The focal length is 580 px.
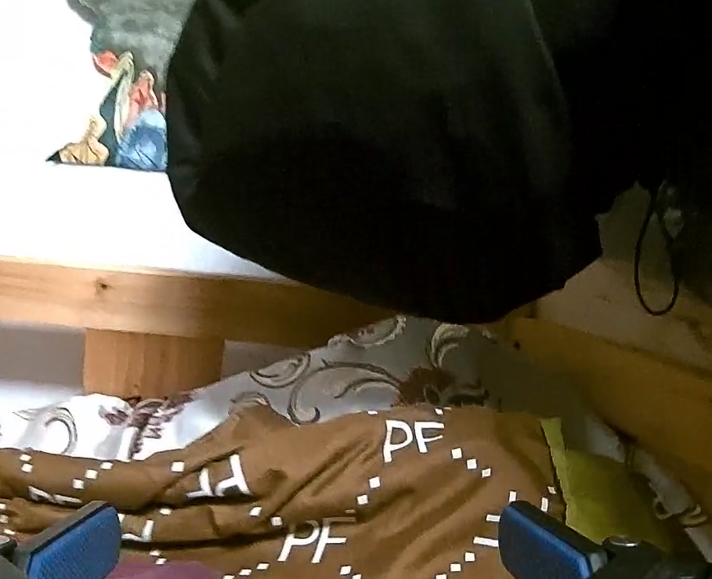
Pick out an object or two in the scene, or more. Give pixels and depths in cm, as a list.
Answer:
- black jacket [460,60]: 21.7 cm

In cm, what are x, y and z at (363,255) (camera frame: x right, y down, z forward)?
(0.3, -1.6, 27.3)

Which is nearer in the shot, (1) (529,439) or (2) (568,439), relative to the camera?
(1) (529,439)

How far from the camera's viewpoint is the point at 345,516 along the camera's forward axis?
25.7 centimetres

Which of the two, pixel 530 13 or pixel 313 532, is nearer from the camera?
pixel 530 13

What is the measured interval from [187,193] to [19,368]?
30.2 centimetres

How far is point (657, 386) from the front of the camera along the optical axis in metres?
0.348

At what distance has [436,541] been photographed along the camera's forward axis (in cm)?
23.5

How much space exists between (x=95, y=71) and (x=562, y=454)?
509mm

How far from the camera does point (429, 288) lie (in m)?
0.283

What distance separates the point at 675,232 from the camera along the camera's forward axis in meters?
0.281

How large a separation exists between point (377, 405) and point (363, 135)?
0.179 m

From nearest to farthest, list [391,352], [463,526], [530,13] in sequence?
1. [530,13]
2. [463,526]
3. [391,352]

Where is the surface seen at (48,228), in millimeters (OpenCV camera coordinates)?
(-285, -64, 494)

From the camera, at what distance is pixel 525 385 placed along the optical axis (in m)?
0.377

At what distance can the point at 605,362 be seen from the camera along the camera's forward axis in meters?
0.405

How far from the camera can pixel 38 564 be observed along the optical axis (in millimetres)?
84

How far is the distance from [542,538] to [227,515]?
18.7 cm
